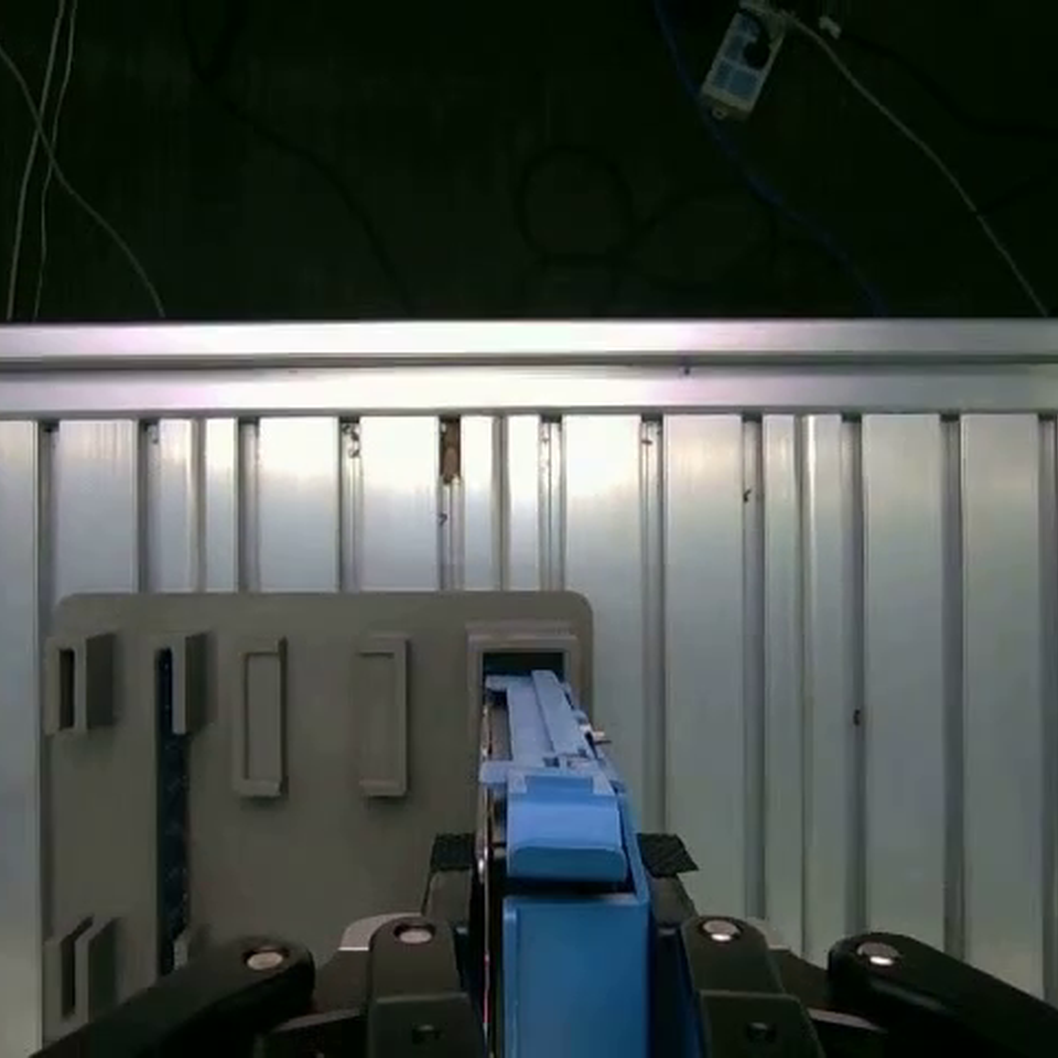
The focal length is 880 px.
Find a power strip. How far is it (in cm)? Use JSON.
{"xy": [743, 65], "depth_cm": 115.9}
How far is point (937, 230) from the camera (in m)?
1.158
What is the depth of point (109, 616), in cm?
33.6
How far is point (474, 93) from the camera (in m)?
1.161
